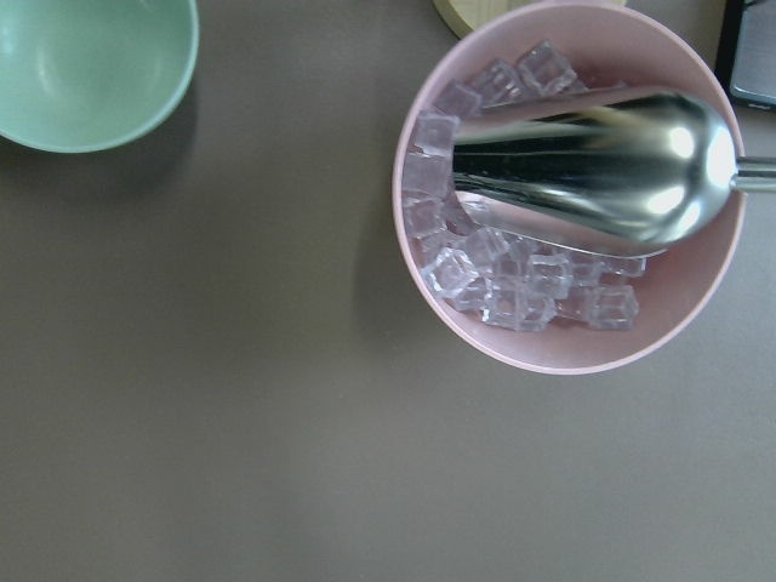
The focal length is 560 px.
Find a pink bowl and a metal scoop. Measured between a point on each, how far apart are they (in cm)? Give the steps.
Pink bowl: pixel (610, 41), depth ≈ 31.7 cm
Metal scoop: pixel (621, 172), depth ≈ 29.0 cm
Offset in the image plane ≈ 8.0 cm
Depth offset = 31.7 - 29.0 = 2.7 cm
Straight-line distance = √(offset in the image plane² + depth offset²) = √(8.0² + 2.7²) = 8.4 cm
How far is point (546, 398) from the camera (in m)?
0.410
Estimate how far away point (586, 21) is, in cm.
30.6
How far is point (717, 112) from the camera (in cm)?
29.7
